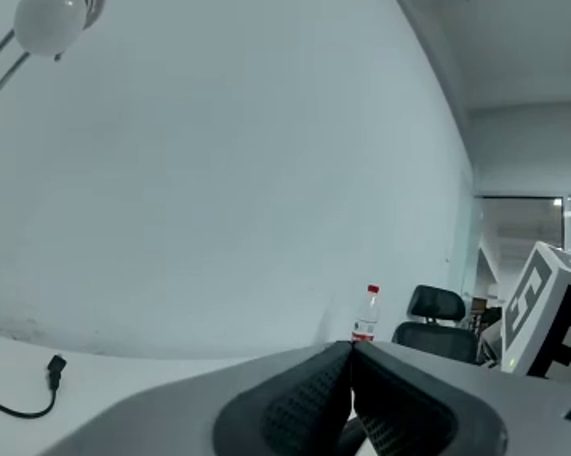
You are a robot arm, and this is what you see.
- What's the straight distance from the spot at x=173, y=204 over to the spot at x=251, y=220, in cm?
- Around 17 cm.
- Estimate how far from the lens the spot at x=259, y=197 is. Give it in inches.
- Roughly 22 in from the viewpoint.
